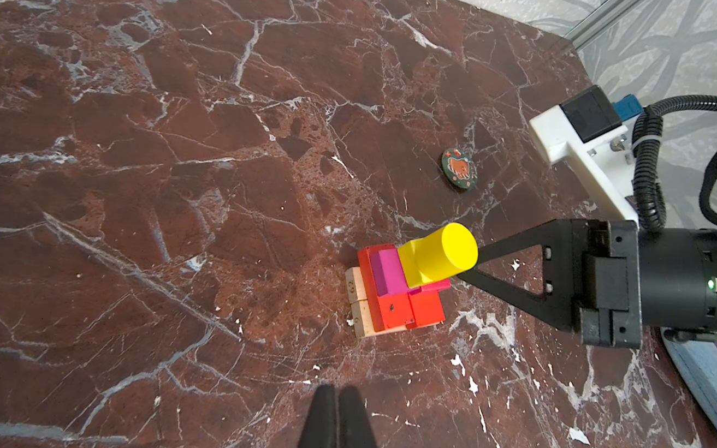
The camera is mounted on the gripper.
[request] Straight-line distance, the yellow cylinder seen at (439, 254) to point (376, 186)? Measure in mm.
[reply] 128 millimetres
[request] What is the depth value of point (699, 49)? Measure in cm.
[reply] 62.5 centimetres
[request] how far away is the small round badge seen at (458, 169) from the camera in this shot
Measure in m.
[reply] 0.414 metres
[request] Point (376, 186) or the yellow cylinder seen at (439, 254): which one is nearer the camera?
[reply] The yellow cylinder seen at (439, 254)
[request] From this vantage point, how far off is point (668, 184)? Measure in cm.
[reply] 67.6 centimetres
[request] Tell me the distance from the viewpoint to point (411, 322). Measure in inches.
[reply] 11.4 inches
